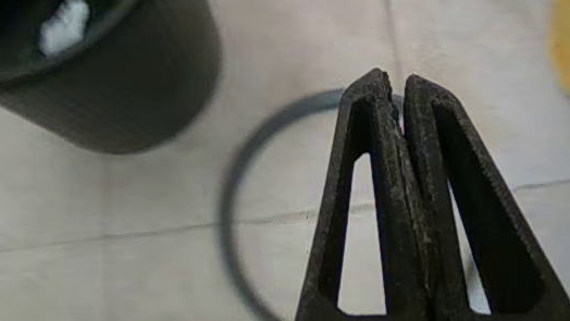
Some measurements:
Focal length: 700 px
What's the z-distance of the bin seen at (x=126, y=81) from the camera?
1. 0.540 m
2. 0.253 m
1
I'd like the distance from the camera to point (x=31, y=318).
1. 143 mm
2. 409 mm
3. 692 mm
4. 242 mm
3
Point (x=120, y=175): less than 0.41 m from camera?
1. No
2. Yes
1
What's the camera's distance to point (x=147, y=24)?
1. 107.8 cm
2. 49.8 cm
2
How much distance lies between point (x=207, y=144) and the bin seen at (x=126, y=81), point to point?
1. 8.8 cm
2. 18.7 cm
2
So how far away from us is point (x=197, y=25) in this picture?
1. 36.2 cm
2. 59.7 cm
2
